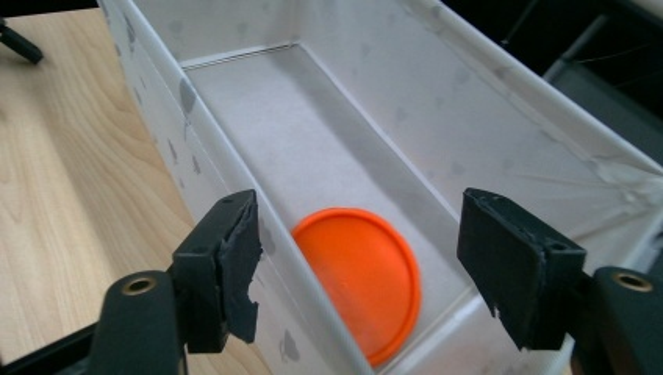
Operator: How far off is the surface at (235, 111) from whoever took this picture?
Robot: Depth: 17.3 in.
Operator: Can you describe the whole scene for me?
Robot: A long, pale, open box with grey markings on its sides stands on a light wood-grain surface, with a round orange object lying inside it. Two dark gripper fingers reach in from the lower left and right, and the background at the top right is dark.
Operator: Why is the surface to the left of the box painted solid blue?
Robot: It isn't blue; it has a light wood-grain look.
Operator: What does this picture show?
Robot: It shows a robot's or hand-held gripper's dark fingers above a pale open box with a round orange object inside.
